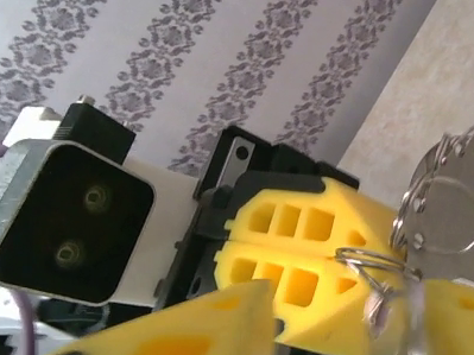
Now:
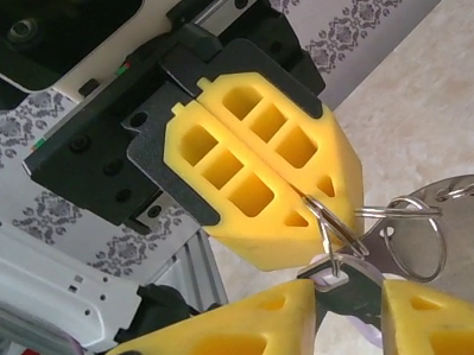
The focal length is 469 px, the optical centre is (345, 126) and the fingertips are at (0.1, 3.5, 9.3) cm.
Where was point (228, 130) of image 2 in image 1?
[260, 246]
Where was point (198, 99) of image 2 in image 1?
[230, 238]
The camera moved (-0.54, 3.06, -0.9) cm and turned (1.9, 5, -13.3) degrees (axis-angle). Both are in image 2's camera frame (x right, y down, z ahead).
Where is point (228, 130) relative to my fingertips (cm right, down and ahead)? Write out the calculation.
Match in image 1: (260, 246)
Lens distortion: small
With the camera's turn undone = (260, 246) rotated by (-1.9, -5, 13.3) degrees = (188, 237)
Shift in y = 237 − 130 = 107 px
Pixels from centre = 237 − 126 = 111 px
Depth = (focal length × move down − pixels from centre × move ahead) / shift = (469 × 3.06 − 111 × (-0.9)) / 107 = (1435.14 − (-99.9)) / 107 = 1535.04 / 107 = 14.3 cm
Right of the camera = (x − centre x) × depth / focal length = (228 − 345) × 14.3 / 469 = -3.6 cm
Down from the camera = (y − centre y) × depth / focal length = (130 − 126) × 14.3 / 469 = 0.1 cm
Offset = (right, down, depth) − fingertips = (-3.6, 0.1, 14.3) − (0.1, 3.5, 9.3) = (-3.7, -3.4, 5.0) cm
Between the fingers? no
